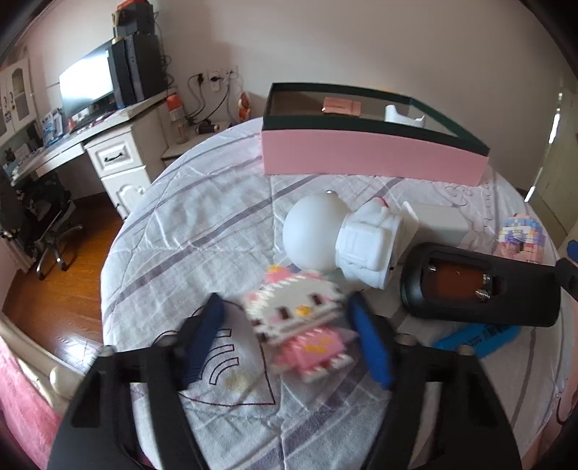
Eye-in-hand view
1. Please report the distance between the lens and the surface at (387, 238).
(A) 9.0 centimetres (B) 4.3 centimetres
(A) 9.0 centimetres
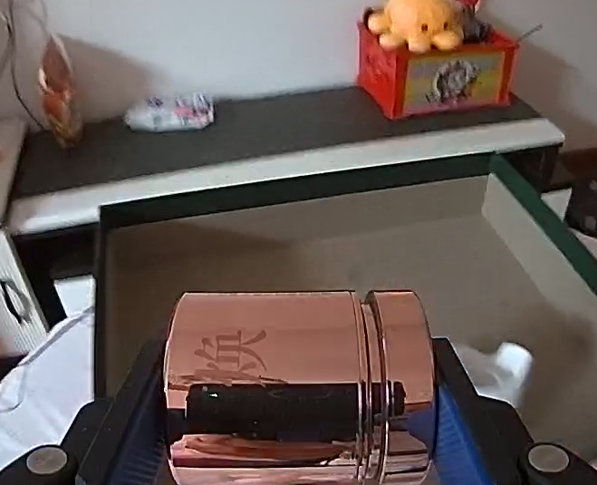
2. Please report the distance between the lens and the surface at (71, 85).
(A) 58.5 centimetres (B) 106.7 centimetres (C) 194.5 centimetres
(B) 106.7 centimetres
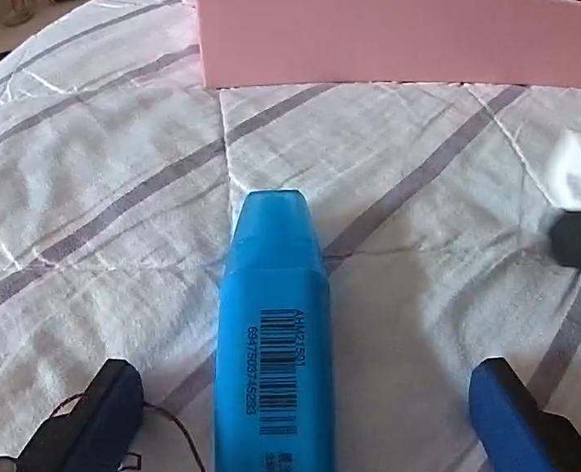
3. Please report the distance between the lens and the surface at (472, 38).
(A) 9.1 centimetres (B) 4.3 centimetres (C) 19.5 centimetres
(C) 19.5 centimetres
